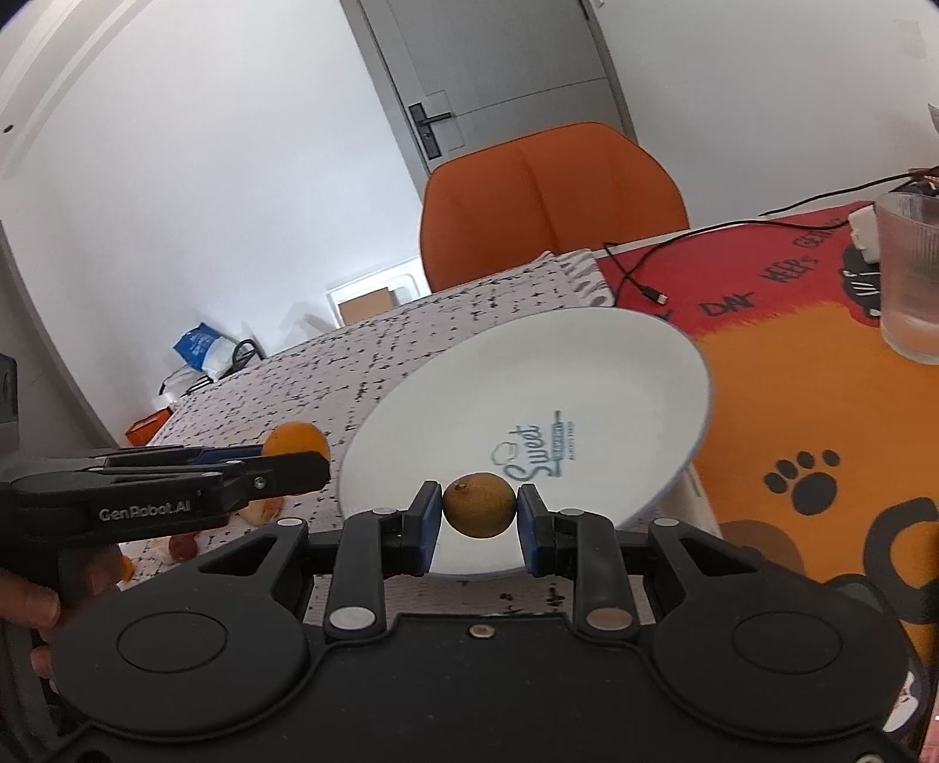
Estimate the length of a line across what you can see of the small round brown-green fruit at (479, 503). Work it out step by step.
Physical size: about 1.9 cm
Opposite edges: (479, 473), (479, 537)
Size in pixels = 537 - 473 = 64 px
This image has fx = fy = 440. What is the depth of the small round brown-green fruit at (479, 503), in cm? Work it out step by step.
Depth = focal length * physical size / size in pixels = 440 * 1.9 / 64 = 13.1 cm
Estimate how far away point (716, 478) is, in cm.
19.7
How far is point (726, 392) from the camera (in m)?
0.243
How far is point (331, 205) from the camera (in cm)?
160.5
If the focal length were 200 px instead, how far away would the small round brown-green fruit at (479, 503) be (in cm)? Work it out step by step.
Depth = focal length * physical size / size in pixels = 200 * 1.9 / 64 = 5.9 cm
